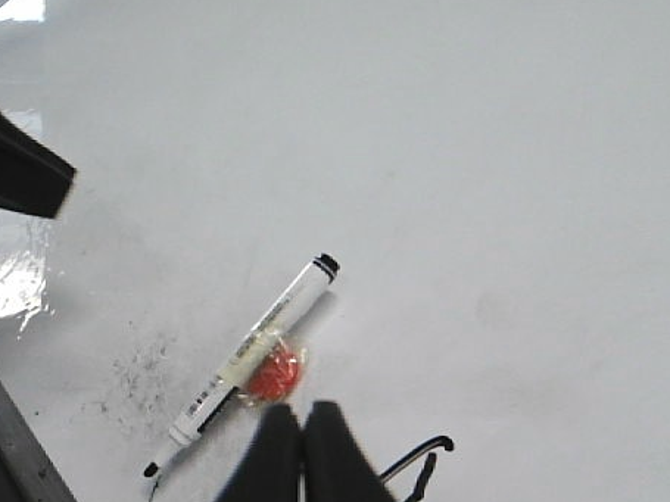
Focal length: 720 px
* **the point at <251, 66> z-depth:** 54.5 cm.
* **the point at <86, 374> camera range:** 42.1 cm.
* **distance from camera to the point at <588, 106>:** 38.7 cm.
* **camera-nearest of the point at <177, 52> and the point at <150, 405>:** The point at <150, 405>.
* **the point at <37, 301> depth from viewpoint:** 48.2 cm.
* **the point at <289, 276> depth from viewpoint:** 40.5 cm.
